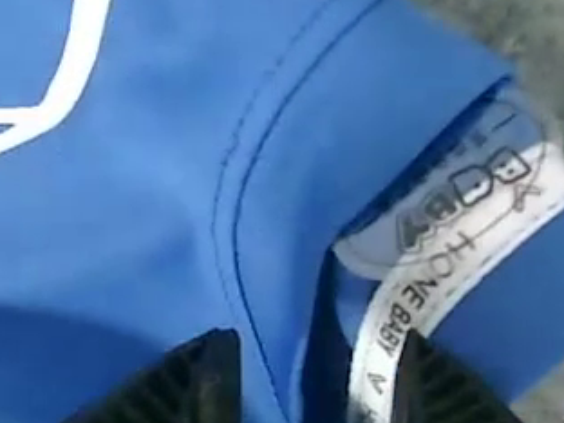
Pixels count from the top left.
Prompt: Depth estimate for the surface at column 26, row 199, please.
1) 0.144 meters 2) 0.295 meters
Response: 1

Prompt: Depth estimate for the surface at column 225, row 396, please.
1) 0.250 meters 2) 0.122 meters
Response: 2

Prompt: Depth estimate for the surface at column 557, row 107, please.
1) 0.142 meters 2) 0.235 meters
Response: 1

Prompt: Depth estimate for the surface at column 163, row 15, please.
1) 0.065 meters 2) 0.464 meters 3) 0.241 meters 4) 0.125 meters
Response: 4

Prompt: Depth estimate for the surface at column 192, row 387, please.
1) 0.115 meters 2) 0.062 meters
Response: 1

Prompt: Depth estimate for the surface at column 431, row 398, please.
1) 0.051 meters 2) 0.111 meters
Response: 2

